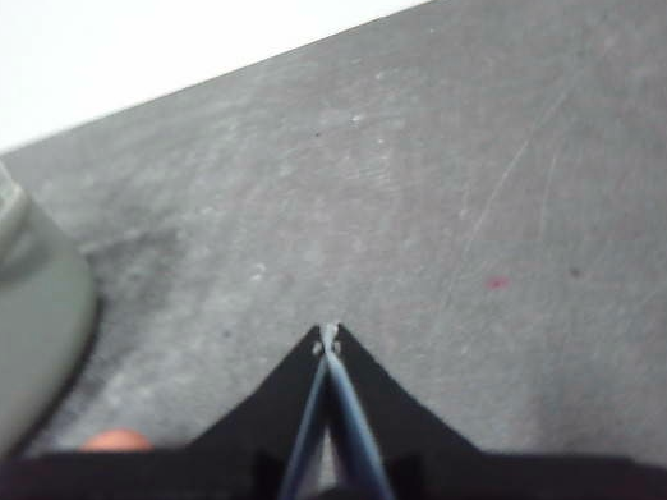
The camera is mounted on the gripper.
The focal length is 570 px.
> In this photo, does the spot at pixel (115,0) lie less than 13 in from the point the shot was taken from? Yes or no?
No
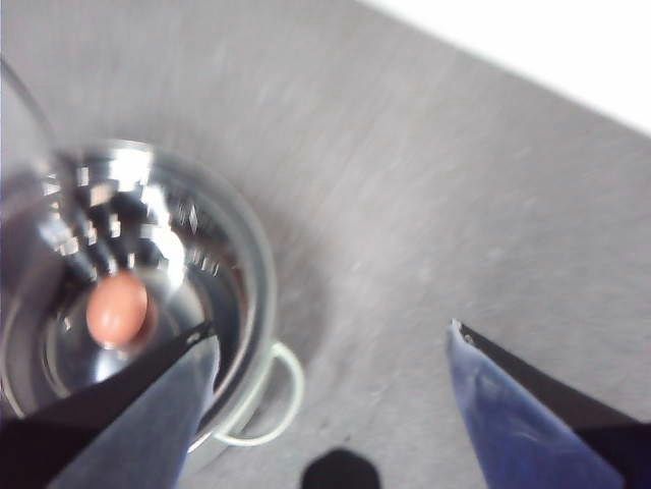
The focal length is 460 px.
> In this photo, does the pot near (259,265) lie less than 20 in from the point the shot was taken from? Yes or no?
Yes
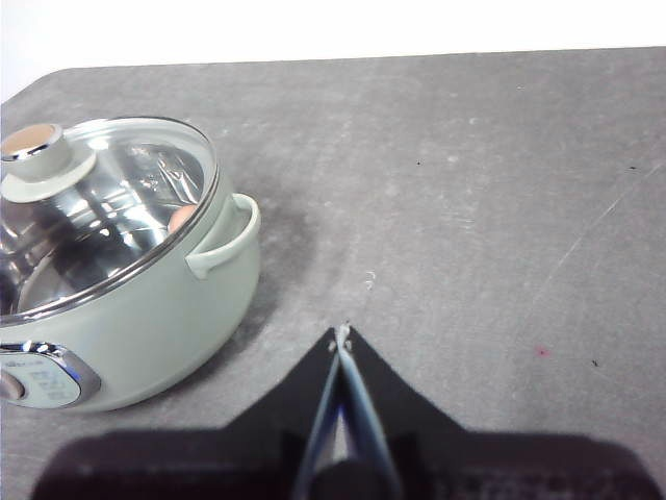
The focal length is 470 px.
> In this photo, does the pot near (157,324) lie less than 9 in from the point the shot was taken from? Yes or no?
No
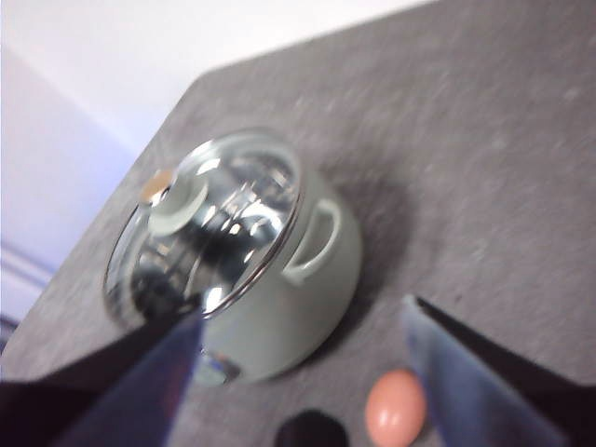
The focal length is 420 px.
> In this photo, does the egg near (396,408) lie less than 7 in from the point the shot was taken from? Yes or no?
No
